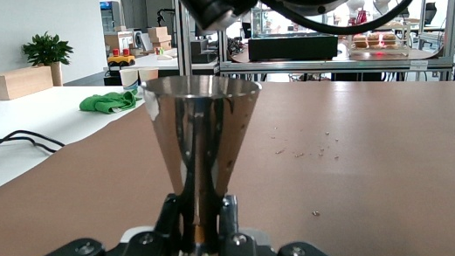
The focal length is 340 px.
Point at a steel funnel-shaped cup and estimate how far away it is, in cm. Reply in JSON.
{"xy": [200, 114], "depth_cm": 11.6}
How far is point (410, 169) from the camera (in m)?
0.519
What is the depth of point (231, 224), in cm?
13.3
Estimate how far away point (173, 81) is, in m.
0.149
